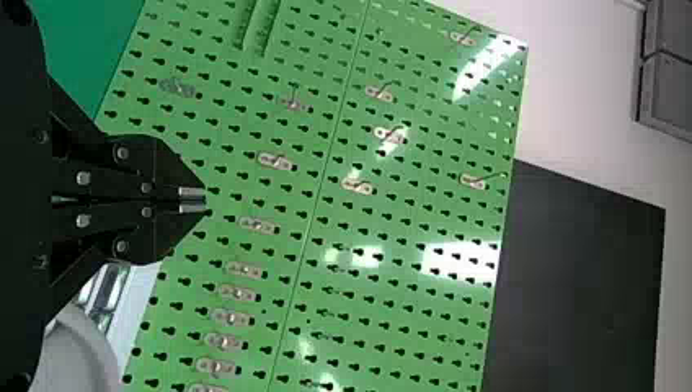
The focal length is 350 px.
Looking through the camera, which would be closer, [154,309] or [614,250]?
[154,309]

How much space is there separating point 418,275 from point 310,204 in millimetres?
308

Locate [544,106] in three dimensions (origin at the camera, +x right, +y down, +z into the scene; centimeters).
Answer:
(65.7, -30.2, 115.5)

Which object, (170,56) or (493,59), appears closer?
(170,56)

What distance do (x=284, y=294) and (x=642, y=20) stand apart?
5.416ft

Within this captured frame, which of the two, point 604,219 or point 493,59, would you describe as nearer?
point 493,59

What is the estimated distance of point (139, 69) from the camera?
0.77 meters

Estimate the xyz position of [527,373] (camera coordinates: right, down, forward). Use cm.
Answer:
(49.6, 47.4, 94.7)

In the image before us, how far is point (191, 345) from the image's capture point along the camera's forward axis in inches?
27.93

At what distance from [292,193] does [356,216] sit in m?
0.16

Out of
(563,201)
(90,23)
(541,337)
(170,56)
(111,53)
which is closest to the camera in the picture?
(90,23)

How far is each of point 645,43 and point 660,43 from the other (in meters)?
0.05

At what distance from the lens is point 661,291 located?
1.15 metres

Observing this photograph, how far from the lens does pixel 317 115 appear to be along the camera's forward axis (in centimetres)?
84.9

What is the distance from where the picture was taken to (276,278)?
30.22 inches

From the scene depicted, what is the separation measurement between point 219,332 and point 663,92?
1.59 meters

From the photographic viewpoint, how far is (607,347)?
1014mm

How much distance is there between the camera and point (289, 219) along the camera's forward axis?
79.5cm

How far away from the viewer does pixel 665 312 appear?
1.14 metres

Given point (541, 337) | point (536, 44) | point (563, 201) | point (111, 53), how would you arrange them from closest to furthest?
point (111, 53), point (541, 337), point (563, 201), point (536, 44)

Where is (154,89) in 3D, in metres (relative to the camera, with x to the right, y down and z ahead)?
(-0.420, -0.241, 0.770)

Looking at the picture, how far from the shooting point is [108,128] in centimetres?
73.4

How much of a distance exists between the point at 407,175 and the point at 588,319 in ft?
2.29
